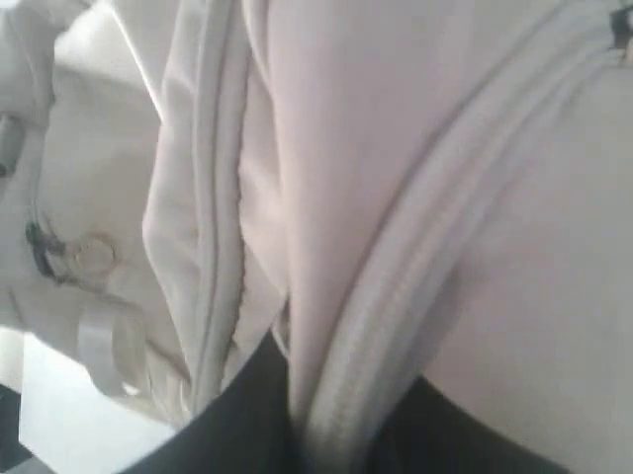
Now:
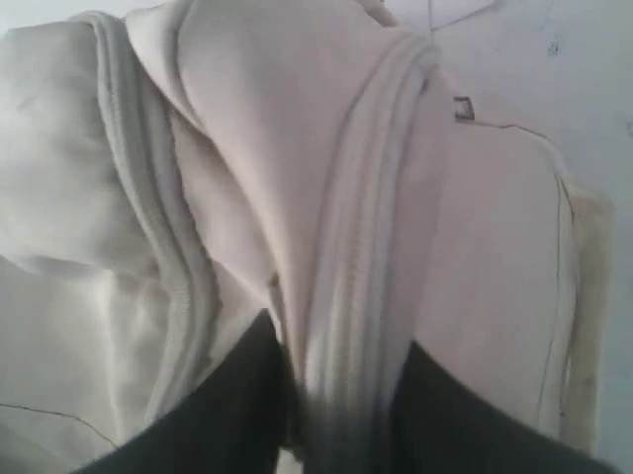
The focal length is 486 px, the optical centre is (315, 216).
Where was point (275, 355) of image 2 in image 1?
on the gripper
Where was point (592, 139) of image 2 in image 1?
out of view
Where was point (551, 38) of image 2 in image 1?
out of view
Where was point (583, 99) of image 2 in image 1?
out of view
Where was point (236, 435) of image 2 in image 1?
on the gripper
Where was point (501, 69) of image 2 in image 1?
out of view
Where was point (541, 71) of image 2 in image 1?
out of view
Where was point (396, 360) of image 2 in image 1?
on the gripper
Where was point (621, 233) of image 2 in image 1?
out of view
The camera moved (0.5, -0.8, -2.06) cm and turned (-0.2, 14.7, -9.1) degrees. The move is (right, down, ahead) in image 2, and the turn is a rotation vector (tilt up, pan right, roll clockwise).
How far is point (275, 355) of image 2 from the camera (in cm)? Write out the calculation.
In image 1: it moves with the camera, so can't triangulate
Estimated depth: about 10.1 cm
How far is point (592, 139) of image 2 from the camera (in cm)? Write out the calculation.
In image 1: out of view, so can't triangulate
Estimated depth: about 26.4 cm
